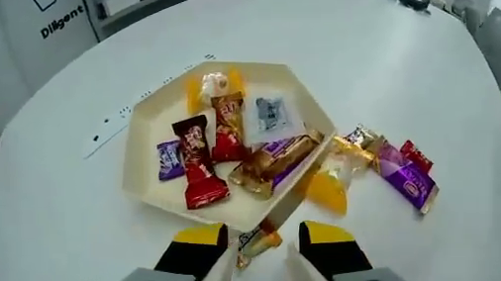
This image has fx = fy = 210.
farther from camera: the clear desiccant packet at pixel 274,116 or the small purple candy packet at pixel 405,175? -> clear desiccant packet
